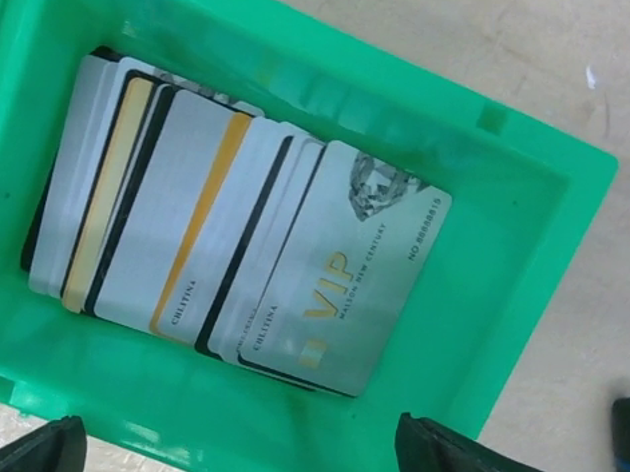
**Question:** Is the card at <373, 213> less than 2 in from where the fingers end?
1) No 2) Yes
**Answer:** 1

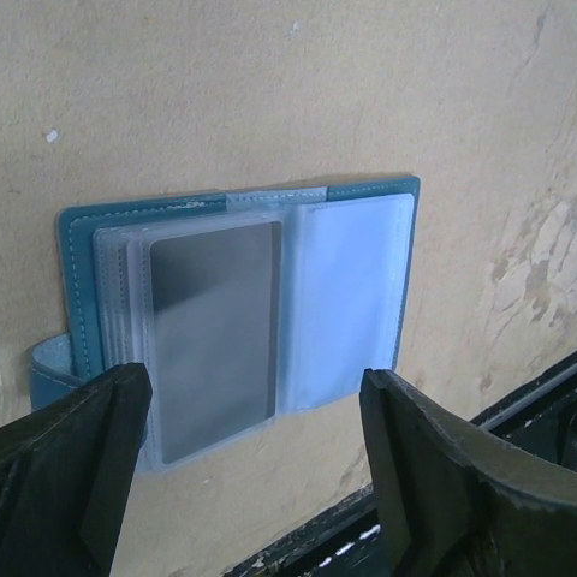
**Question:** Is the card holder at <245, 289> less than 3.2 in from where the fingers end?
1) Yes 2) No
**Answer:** 1

